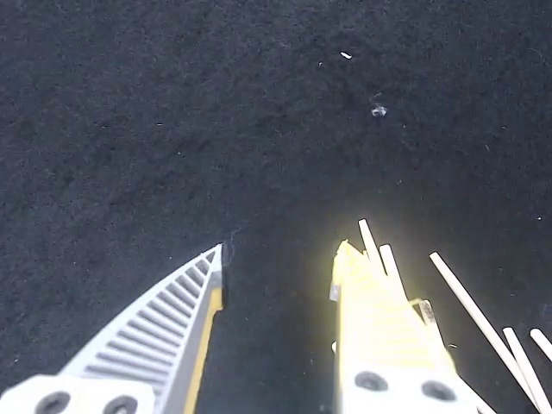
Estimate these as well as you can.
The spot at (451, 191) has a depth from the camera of 0.221 meters.
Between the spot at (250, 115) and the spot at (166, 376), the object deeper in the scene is the spot at (250, 115).
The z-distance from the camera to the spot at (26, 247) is 0.193 meters.
